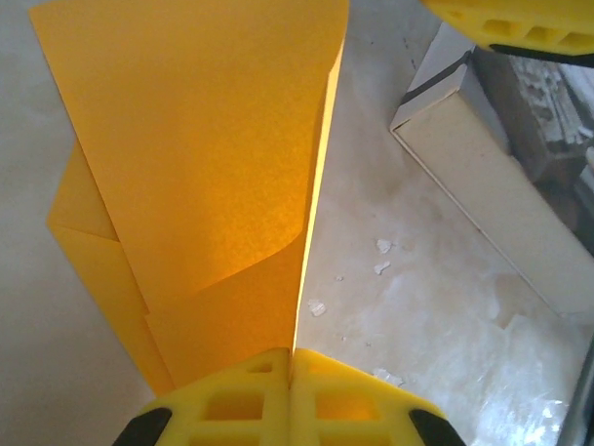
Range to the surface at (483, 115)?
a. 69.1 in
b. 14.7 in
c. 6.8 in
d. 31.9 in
c. 6.8 in
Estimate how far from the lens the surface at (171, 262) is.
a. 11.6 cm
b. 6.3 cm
a. 11.6 cm
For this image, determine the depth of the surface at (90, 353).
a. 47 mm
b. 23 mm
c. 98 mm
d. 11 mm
c. 98 mm
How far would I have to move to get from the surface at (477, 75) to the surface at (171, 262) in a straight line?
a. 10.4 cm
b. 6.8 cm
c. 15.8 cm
c. 15.8 cm
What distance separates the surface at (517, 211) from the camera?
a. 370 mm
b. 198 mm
b. 198 mm
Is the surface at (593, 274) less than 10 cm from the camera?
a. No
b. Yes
a. No
